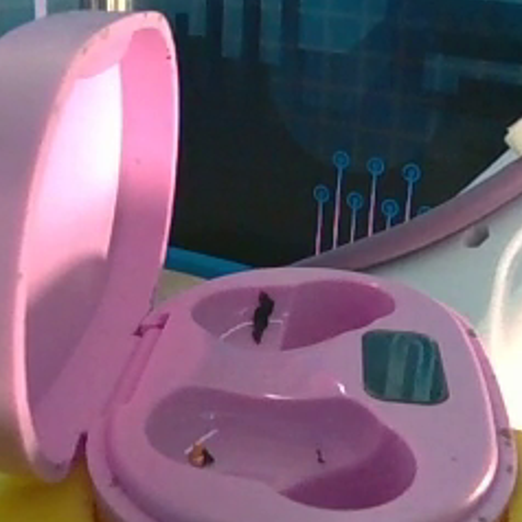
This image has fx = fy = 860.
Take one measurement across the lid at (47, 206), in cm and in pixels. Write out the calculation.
Actual span ≈ 3.9 cm
Endpoints: (12, 470), (74, 12)
Span in the image = √((74 - 12)² + (470 - 12)²) = 462 px
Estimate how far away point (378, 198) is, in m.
0.83
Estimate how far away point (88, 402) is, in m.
0.08
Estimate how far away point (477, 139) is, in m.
0.77
